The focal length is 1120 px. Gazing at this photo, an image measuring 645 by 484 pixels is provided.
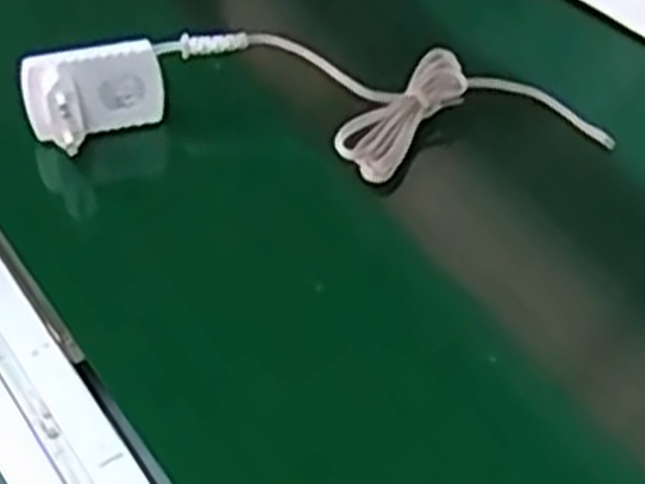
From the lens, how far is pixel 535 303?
49.9cm

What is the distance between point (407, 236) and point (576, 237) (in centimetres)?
7.6

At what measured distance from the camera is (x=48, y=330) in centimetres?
43.4

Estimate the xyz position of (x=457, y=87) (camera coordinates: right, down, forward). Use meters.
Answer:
(0.064, -0.073, 0.529)

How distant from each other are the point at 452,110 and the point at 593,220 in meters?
0.08

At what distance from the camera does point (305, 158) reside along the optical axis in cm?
50.3

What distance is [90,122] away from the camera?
1.675 feet

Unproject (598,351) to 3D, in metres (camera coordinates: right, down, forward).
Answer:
(0.121, 0.048, 0.492)

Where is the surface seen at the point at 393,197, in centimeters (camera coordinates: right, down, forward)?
(3.2, -2.0, 50.7)

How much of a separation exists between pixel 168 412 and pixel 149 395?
11 millimetres

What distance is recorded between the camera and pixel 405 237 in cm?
50.7

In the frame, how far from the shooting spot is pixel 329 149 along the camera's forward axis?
0.50 metres

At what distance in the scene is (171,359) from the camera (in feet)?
1.67

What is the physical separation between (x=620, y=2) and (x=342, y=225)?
0.688ft

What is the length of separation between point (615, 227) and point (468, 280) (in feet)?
0.23

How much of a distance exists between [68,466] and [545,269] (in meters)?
0.23

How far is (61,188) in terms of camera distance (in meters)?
0.54

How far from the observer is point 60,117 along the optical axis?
19.26 inches
